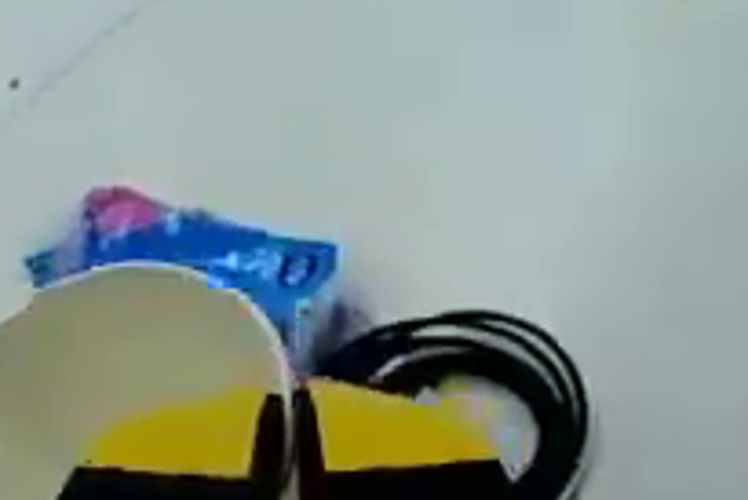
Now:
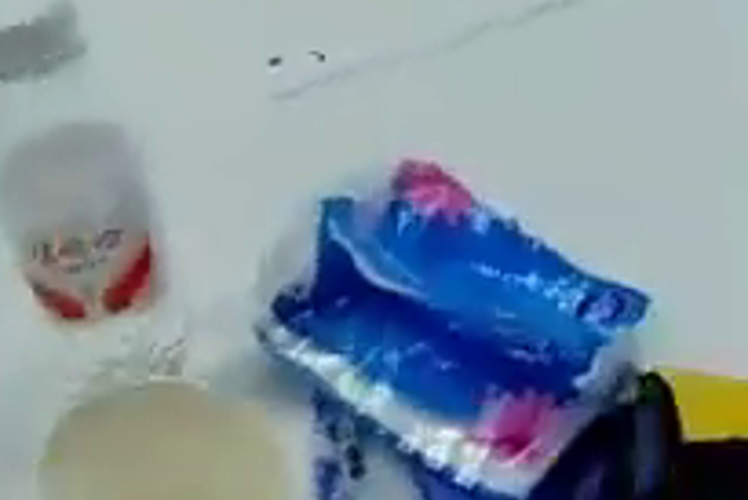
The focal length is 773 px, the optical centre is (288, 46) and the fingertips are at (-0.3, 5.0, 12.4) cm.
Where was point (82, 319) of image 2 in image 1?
out of view
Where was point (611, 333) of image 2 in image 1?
[307, 299]
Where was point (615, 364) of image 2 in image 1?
[312, 335]
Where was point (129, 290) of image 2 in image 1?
out of view
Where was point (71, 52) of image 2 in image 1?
out of view
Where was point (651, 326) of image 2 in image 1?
[343, 280]
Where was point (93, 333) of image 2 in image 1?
out of view
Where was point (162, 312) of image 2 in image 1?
out of view
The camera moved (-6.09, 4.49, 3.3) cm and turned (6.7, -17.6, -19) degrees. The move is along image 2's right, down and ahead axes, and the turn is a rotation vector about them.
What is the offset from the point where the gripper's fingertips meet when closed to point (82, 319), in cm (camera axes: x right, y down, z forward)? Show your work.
In image 1: out of view, so can't triangulate
Depth: about 25.8 cm
Right of the camera: about -7.4 cm
Down from the camera: about 9.8 cm
From the fingertips = (right, down, depth) - fingertips = (-7.4, 9.8, 25.8) - (-0.3, 5.0, 12.4) = (-7.1, 4.8, 13.4) cm
Between the fingers? no
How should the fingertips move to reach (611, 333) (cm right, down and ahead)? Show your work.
In image 1: (307, 299)
Lens distortion: too large to triangulate
Depth: about 24.3 cm
Right of the camera: about 11.4 cm
Down from the camera: about 10.2 cm
From the fingertips = (right, down, depth) - fingertips = (11.4, 10.2, 24.3) - (-0.3, 5.0, 12.4) = (11.7, 5.2, 11.9) cm
Between the fingers? no
